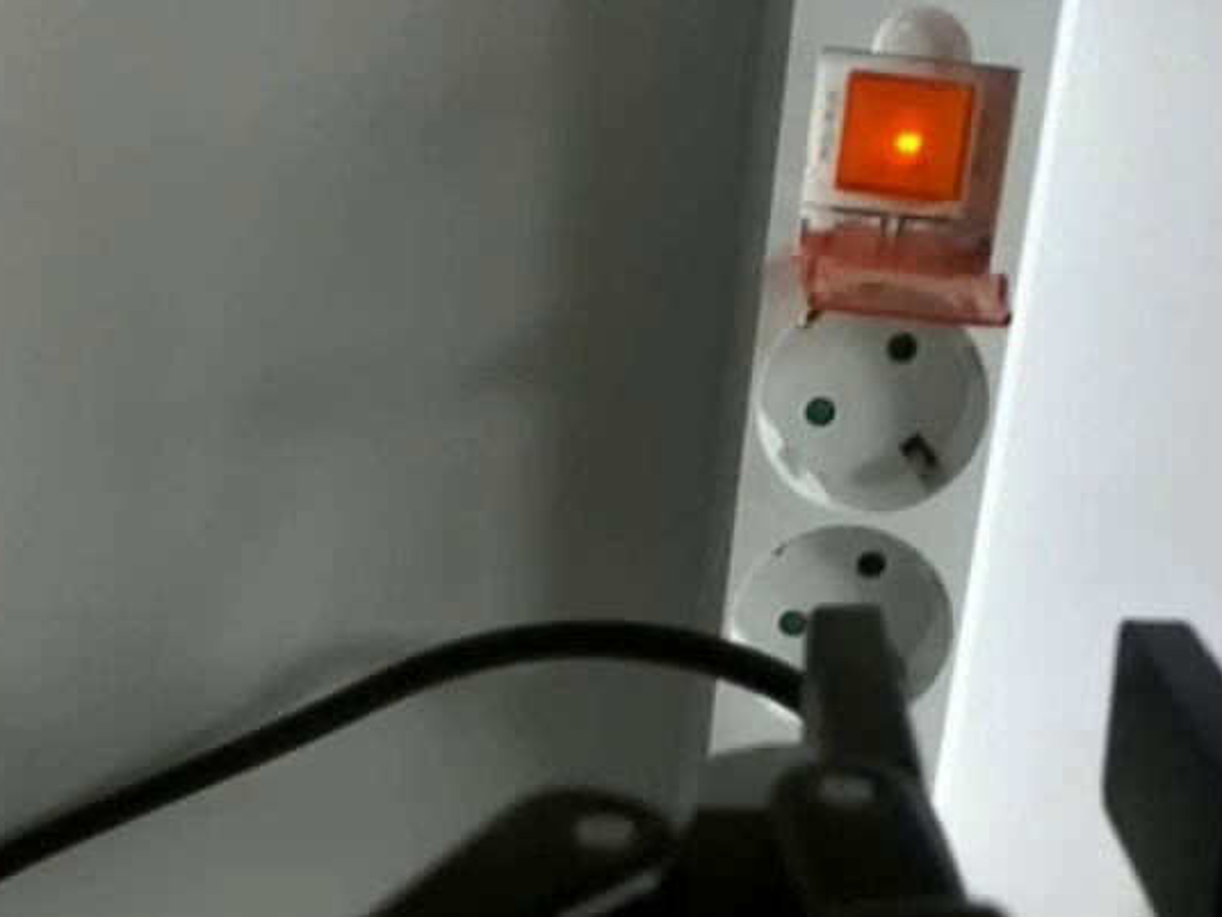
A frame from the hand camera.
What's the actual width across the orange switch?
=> 22 mm
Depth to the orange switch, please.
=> 280 mm
